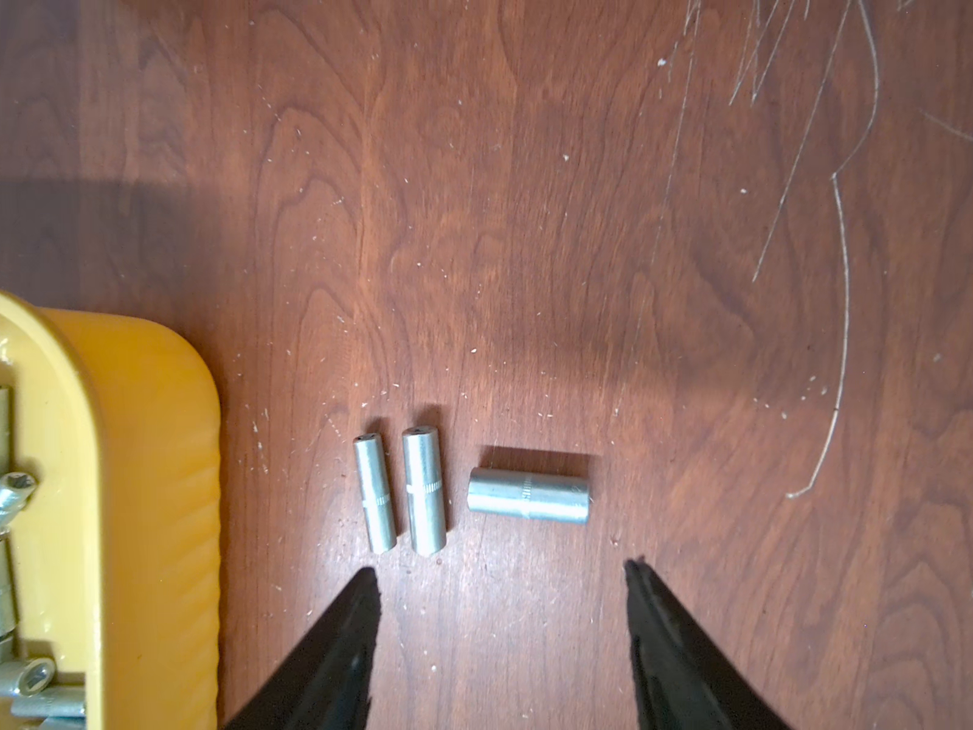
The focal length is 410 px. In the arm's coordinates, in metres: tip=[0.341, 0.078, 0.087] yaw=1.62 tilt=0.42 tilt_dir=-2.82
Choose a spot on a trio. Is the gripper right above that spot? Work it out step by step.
Trio: pixel (422, 489)
Going straight down, the gripper lands at: (533, 490)
Error right in the picture ≈ -0.045 m
Error up in the picture ≈ -0.003 m
Picture right, in the arm's axes = (cos(yaw), sin(yaw)) = (cos(1.62), sin(1.62)) = (-0.049, 0.999)
Picture up, in the arm's axes = (-sin(yaw), cos(yaw)) = (-0.999, -0.049)
Move = error right × picture right + error up × picture up = -0.045 × (-0.049, 0.999) + (-0.003) × (-0.999, -0.049) = (0.005, -0.045) m
New position = tip + move = (0.341, 0.078) + (0.005, -0.045) = (0.346, 0.033) m
Distance to move = √(0.005² + (-0.045)²) = 0.045 m
Lined up (within 0.02 m)? 0.045 ≥ 0.02, so no
